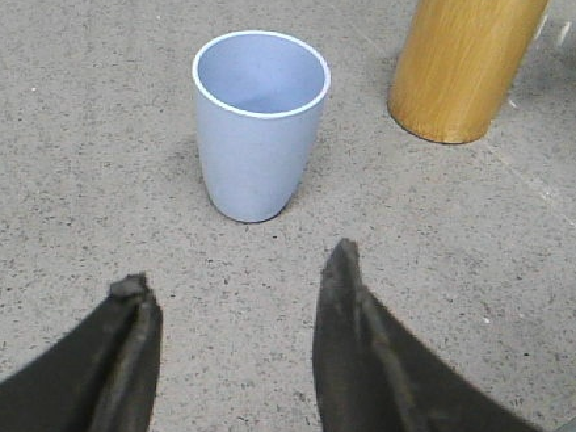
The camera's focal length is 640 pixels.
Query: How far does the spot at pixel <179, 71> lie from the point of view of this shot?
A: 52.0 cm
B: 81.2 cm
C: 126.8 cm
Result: A: 52.0 cm
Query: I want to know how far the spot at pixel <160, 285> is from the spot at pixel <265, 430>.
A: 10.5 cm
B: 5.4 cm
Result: A: 10.5 cm
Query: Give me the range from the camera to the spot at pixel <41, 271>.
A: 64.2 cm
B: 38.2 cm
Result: B: 38.2 cm
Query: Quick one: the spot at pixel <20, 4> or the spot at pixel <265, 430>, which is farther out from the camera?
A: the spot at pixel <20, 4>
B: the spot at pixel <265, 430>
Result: A: the spot at pixel <20, 4>
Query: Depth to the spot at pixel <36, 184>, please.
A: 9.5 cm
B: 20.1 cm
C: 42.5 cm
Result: C: 42.5 cm
